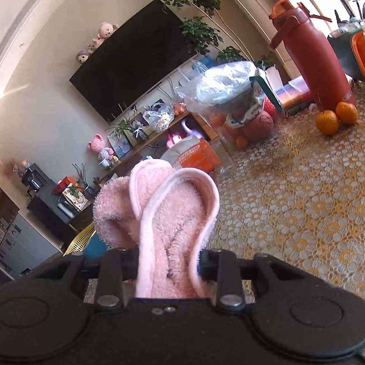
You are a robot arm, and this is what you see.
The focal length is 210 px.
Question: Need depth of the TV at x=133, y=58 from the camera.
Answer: 1.591 m

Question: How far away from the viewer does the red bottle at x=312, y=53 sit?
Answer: 0.283 m

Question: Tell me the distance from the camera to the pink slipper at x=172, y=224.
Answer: 0.109 m

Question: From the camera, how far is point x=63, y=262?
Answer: 0.073 m

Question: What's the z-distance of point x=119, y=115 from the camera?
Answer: 1.903 m

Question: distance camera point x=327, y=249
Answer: 0.192 m

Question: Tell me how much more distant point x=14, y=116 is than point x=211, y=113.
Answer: 1.465 m

